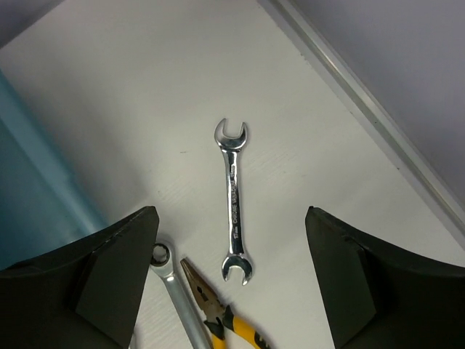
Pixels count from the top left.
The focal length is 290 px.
Straight-line range from the fingertips to the small spanner at (234, 200): 17 centimeters.
